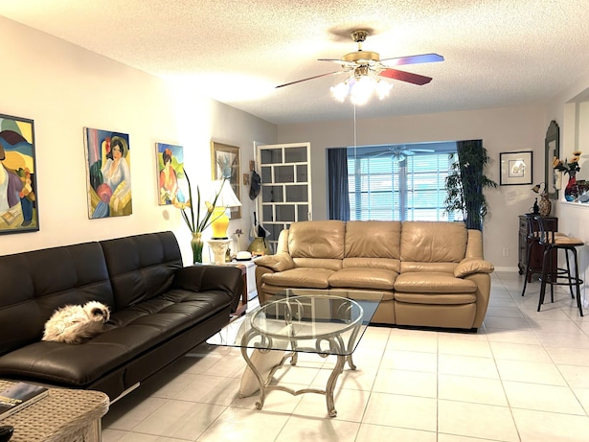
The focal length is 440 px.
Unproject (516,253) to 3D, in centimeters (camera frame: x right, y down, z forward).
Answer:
(330, 48, 657)

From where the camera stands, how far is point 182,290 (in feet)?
12.5

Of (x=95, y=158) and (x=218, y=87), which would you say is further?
(x=218, y=87)

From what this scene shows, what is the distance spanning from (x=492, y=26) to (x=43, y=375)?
3.47 meters

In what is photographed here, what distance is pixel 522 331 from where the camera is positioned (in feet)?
12.8

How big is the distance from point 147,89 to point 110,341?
97.9 inches

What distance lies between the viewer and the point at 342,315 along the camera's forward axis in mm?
3042

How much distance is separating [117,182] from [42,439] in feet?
7.87

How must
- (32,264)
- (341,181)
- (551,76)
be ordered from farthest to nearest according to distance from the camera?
(341,181)
(551,76)
(32,264)

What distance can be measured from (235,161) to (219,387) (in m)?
3.40

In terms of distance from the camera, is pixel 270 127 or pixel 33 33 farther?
pixel 270 127

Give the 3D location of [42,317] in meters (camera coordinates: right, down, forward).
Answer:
(-1.51, 0.58, 2.65)

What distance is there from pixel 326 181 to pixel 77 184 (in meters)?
4.57

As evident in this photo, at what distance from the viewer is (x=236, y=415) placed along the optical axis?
2591 millimetres

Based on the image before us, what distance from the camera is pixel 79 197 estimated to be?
333 cm

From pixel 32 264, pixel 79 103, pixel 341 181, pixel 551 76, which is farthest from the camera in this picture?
pixel 341 181

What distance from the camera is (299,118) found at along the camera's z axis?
6.82 m

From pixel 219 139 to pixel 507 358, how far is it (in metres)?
3.84

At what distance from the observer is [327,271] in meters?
4.52

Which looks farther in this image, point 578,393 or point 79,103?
point 79,103

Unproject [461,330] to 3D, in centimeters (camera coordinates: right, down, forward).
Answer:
(151, 99, 400)

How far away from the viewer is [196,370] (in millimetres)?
3249

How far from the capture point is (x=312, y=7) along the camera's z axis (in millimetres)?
2678
